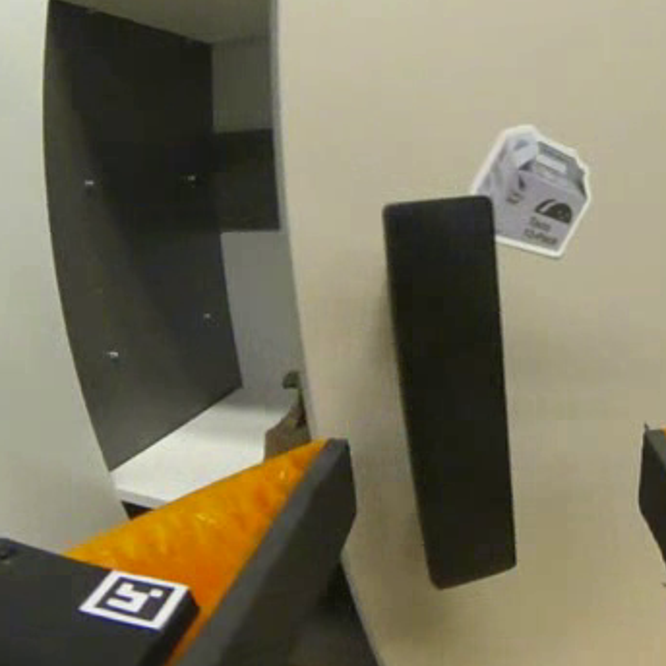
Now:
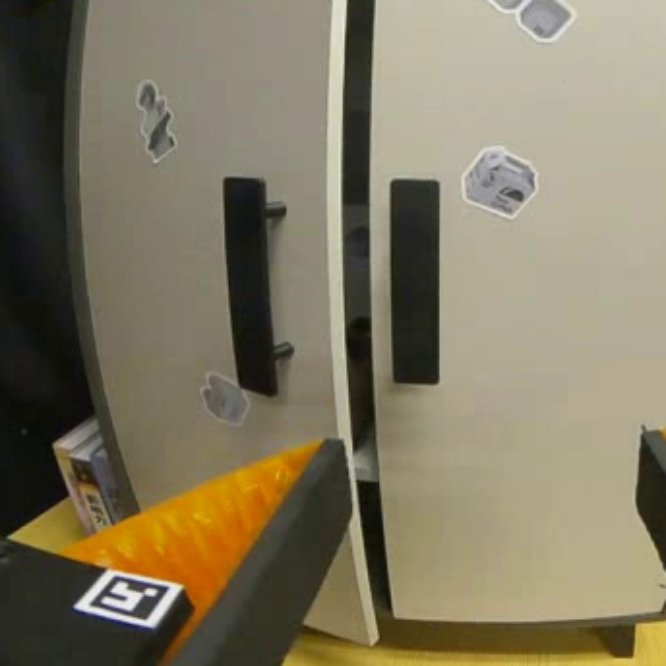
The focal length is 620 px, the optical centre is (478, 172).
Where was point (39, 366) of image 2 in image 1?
hidden
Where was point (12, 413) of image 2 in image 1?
hidden
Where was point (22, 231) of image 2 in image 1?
hidden
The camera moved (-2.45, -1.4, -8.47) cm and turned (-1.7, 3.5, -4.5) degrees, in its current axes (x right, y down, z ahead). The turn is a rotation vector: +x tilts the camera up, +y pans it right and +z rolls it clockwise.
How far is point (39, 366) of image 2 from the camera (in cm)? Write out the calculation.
In image 1: hidden, so can't triangulate
Estimated depth ≈ 79.3 cm
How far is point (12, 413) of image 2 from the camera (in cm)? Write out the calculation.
In image 1: hidden, so can't triangulate
Estimated depth ≈ 76.3 cm
